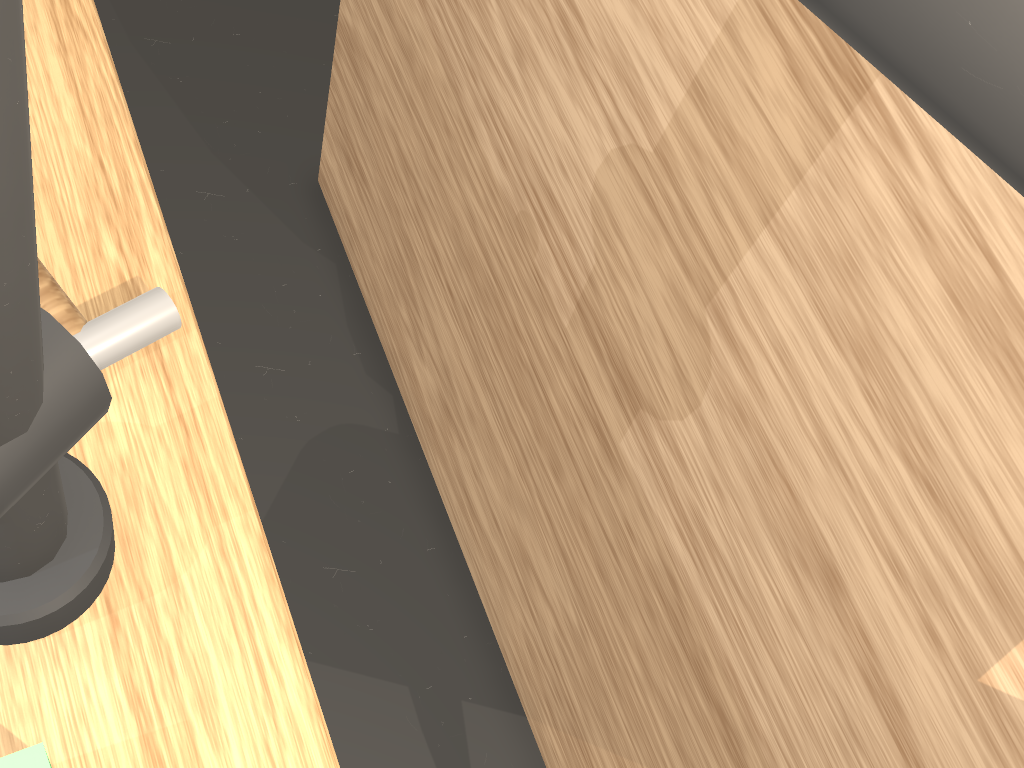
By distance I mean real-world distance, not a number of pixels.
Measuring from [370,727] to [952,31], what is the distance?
47.38 inches

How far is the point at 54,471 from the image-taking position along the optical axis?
0.59 m

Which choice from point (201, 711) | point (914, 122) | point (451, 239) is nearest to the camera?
point (914, 122)

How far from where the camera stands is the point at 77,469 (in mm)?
665

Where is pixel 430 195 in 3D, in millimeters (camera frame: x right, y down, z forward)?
(-78, -180, 1248)

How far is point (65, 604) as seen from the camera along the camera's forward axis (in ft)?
2.08

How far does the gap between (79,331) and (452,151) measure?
0.52m

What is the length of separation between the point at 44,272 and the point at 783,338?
41.9 centimetres

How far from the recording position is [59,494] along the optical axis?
612mm

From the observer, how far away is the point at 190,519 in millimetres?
701

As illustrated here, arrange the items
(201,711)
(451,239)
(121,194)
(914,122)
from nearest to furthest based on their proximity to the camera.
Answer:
1. (914,122)
2. (201,711)
3. (121,194)
4. (451,239)

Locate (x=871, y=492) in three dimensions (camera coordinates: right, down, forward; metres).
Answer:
(0.193, 0.058, 0.699)

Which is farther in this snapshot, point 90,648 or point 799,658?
point 799,658

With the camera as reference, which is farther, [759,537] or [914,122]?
[759,537]

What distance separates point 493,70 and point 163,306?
16.23 inches

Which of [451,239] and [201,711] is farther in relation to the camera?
[451,239]

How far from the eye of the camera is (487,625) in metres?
1.38

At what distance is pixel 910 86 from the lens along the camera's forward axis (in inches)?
7.54

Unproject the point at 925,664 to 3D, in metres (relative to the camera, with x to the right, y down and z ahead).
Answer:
(0.218, 0.148, 0.689)

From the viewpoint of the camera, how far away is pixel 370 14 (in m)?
1.29

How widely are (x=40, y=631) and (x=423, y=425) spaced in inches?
32.05

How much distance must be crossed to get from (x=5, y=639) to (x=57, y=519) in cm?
7.0

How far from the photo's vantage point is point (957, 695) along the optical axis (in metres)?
0.67
